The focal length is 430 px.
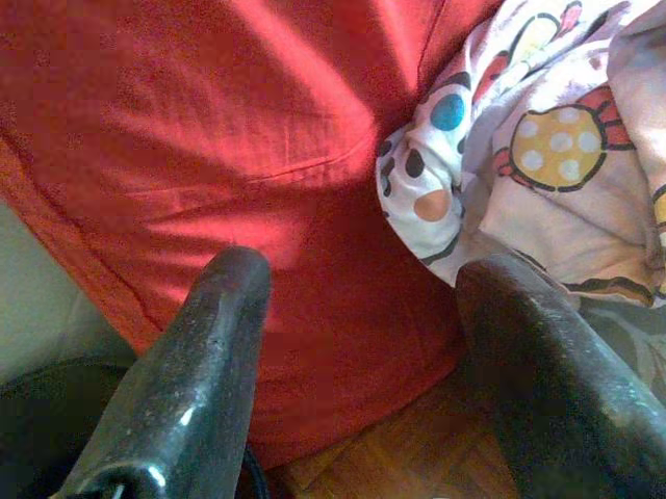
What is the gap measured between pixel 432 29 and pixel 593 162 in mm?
143

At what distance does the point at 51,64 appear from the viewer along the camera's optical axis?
15.6cm

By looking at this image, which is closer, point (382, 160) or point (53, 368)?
point (382, 160)

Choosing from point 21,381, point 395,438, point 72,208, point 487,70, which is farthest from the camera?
point 395,438

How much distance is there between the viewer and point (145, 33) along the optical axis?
15.8 centimetres

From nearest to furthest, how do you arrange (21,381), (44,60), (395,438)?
(44,60)
(21,381)
(395,438)

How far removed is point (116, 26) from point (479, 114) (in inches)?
10.43

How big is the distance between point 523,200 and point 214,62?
221 millimetres

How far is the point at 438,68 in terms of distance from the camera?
330 mm

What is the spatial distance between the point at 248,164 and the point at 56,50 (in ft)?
0.334

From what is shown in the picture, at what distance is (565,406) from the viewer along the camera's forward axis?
6.0 centimetres

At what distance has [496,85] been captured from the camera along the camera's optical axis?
316 millimetres

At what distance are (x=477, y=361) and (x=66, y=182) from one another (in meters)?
0.200

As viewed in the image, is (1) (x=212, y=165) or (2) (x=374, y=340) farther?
(2) (x=374, y=340)

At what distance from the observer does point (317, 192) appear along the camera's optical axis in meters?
0.297

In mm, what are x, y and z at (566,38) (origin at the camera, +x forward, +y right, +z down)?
(329, 188, -169)

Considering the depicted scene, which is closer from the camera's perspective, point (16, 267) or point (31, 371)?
point (16, 267)

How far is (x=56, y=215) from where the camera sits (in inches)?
8.59

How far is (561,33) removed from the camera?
326 millimetres

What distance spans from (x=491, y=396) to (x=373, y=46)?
210mm

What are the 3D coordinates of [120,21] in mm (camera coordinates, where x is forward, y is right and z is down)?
(151, -77, -83)

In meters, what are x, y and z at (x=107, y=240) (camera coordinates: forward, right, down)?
(0.238, -0.128, -0.005)

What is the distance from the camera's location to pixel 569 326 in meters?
0.067
